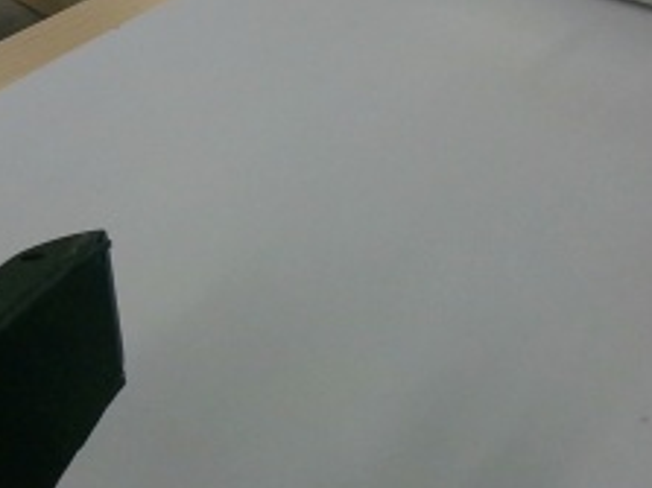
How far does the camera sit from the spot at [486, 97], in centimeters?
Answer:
about 30.9 cm
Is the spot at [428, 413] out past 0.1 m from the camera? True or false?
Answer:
true
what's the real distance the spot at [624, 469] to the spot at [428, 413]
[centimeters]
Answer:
about 5.9 cm
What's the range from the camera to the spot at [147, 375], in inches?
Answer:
about 8.9 in
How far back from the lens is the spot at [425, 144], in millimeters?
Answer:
about 291 mm
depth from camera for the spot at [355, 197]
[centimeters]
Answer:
about 27.3 cm
